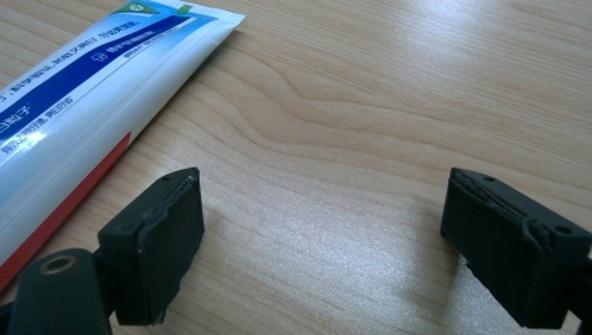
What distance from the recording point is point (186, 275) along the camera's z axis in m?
0.10

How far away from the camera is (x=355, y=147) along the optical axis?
0.12m

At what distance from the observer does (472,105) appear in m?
0.13

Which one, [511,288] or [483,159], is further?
[483,159]

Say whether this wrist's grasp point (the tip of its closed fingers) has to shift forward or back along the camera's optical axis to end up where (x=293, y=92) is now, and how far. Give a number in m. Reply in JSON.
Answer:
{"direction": "forward", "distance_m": 0.020}

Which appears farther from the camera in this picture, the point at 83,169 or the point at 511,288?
the point at 83,169

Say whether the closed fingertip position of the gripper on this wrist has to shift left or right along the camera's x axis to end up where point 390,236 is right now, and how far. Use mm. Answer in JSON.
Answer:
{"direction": "right", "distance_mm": 23}

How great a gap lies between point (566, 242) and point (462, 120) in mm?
79

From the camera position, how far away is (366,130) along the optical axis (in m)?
0.12

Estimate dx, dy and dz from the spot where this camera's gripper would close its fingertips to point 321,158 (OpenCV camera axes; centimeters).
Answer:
(0.1, -1.0, 0.4)

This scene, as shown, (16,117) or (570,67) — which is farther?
(570,67)

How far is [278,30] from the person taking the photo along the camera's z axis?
0.15 meters

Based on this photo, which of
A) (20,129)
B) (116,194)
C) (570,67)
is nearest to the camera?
(20,129)

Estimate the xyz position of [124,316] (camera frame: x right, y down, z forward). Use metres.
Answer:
(-0.034, 0.030, 0.060)

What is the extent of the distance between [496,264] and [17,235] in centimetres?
12.5

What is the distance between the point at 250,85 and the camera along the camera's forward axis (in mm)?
134

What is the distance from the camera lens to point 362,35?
5.87 inches

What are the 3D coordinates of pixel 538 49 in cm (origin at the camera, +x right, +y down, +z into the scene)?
(11.6, -5.6, 14.4)

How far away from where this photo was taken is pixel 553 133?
0.12m

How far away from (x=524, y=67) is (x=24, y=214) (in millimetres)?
199

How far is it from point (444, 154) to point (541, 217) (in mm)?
58

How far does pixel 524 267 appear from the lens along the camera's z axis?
0.199 feet

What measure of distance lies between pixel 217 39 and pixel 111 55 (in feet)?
0.14

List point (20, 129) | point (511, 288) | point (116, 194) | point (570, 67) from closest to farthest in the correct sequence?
point (511, 288) → point (20, 129) → point (116, 194) → point (570, 67)

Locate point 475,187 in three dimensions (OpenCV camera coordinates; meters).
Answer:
(0.045, 0.005, 0.076)

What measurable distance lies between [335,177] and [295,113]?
0.03 metres

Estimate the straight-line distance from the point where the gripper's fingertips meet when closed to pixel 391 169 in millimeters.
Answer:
28
